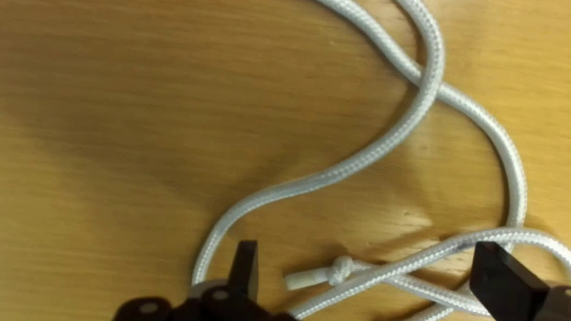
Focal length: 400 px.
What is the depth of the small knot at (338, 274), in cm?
18.2
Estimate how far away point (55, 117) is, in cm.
16.6
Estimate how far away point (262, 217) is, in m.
0.178
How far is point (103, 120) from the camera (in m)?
0.166
